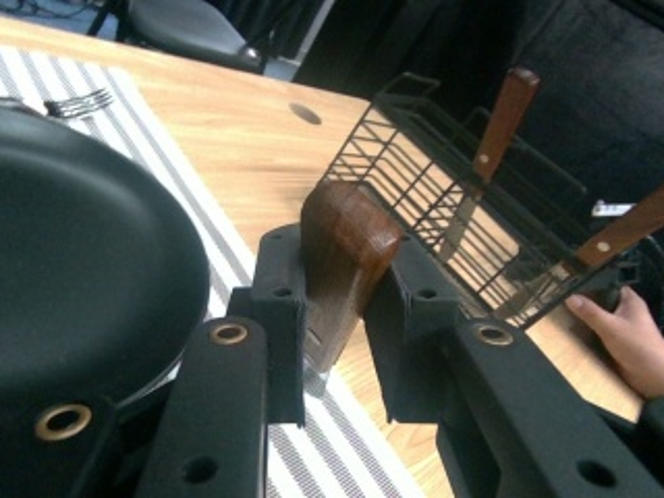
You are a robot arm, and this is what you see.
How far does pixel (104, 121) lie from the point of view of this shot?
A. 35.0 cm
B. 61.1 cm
A
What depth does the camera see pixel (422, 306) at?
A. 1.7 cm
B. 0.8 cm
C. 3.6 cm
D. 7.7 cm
D
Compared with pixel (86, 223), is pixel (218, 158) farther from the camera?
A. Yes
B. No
A
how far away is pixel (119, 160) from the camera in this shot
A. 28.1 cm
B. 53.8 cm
A
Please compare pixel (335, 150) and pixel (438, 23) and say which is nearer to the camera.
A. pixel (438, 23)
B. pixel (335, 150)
B
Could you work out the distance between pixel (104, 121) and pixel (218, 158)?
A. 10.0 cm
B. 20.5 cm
A
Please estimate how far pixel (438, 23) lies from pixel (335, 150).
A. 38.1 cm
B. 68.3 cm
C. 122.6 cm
C
